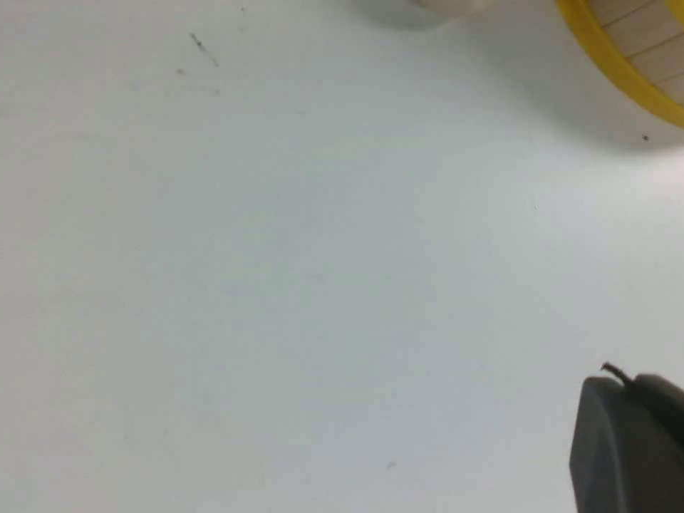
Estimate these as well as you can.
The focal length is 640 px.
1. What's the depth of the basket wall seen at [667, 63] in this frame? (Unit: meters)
0.289 meters.
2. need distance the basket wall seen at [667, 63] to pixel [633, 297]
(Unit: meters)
0.112 meters.
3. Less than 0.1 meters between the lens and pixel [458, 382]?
No.
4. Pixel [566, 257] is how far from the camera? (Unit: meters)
0.304 meters.
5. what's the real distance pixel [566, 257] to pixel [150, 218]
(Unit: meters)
0.189 meters.
